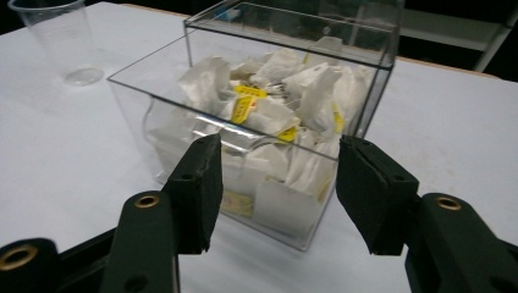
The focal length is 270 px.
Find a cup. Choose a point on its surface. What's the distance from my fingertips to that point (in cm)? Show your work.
Where the fingertips would meet: at (279, 161), depth: about 11.2 cm
Cup: at (58, 37), depth: about 29.2 cm
Ahead = object depth - fingertip depth = 29.2 - 11.2 = 18.0 cm
Right of the fingertips: about -23.1 cm
Down from the fingertips: about -12.8 cm
Total distance = sqrt(ahead^2 + right^2 + down^2) = sqrt(18.0^2 + (-23.1)^2 + (-12.8)^2) = 32.0 cm
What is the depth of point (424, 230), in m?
0.065
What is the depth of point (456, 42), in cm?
151.9
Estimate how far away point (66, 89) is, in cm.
33.3
